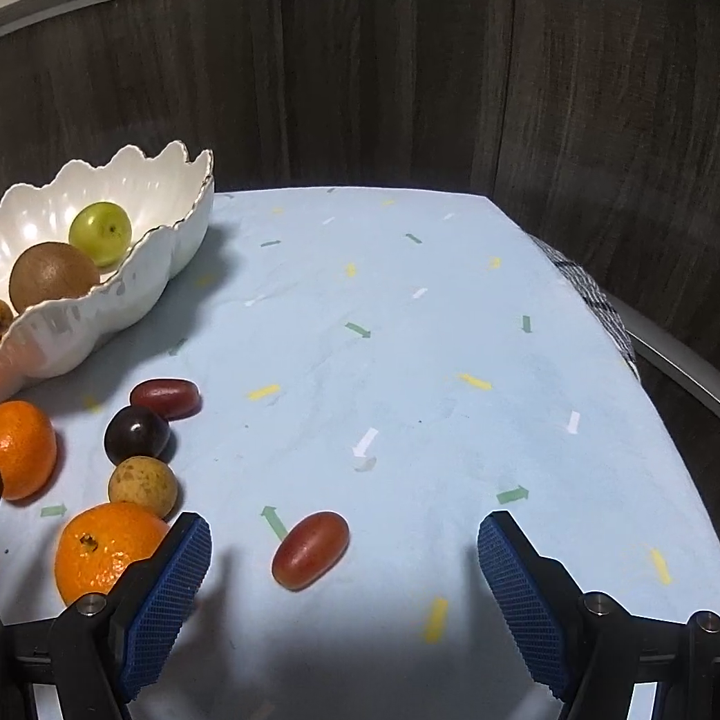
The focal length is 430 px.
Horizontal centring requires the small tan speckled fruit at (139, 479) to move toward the right.
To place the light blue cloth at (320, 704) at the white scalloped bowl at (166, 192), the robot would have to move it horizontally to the left in the image.
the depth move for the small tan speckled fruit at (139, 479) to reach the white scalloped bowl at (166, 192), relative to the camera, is farther
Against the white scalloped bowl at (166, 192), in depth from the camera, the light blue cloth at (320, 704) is closer.
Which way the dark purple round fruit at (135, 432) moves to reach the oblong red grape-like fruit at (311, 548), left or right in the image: right.
